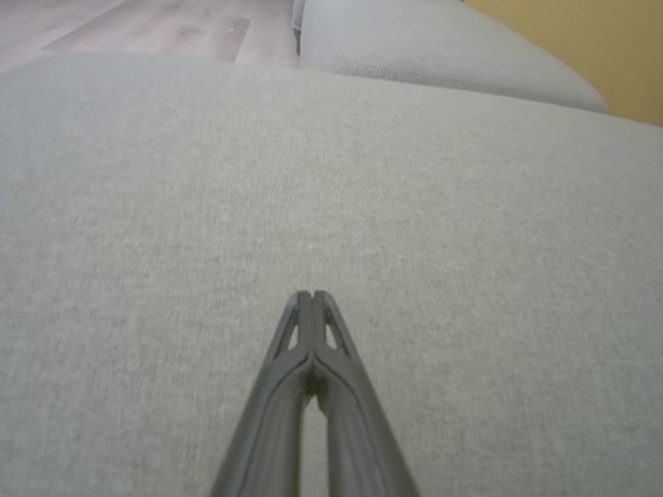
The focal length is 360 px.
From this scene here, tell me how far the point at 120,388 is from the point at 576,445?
7.66 inches

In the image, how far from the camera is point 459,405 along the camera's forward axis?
0.512 feet

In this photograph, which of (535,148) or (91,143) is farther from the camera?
(535,148)

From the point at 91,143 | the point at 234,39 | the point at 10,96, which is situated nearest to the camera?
the point at 91,143

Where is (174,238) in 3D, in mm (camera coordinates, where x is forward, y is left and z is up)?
(186, 82, 5)

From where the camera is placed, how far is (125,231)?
185 mm

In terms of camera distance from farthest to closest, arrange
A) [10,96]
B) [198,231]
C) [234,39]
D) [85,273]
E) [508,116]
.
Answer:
[234,39], [508,116], [10,96], [198,231], [85,273]

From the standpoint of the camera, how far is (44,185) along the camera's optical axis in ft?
0.659

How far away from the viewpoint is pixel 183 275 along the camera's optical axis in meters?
0.172

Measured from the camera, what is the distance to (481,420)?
15.4 cm

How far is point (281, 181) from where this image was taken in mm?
233

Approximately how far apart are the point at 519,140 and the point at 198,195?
0.916 ft

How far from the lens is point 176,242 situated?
0.185m

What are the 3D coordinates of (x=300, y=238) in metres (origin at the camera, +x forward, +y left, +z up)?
(0.200, 0.017, 0.005)

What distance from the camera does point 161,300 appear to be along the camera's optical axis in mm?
161

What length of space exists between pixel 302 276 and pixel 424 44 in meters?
0.675

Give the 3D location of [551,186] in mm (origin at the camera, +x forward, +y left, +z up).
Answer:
(280, -163, 46)

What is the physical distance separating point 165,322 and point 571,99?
834mm

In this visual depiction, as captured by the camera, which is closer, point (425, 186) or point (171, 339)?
point (171, 339)

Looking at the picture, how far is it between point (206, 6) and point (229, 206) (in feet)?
8.762

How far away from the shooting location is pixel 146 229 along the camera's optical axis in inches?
7.37

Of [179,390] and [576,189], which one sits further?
[576,189]

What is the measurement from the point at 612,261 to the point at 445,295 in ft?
0.406
